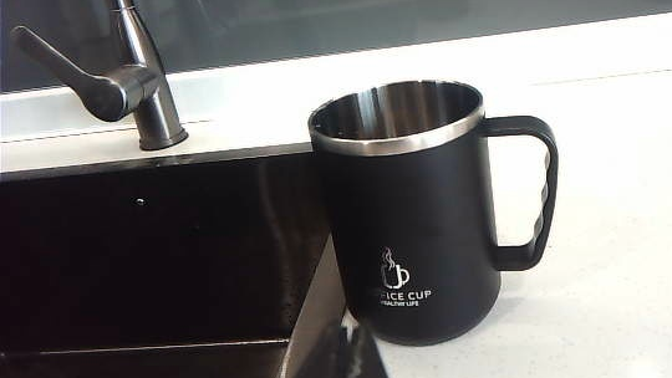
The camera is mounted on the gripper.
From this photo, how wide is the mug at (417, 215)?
about 10.8 cm
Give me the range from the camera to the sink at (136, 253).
about 54.9 cm
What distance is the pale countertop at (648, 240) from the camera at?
about 32.6 cm
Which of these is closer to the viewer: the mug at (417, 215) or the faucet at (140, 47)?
the mug
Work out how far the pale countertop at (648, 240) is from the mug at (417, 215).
about 16.1 cm
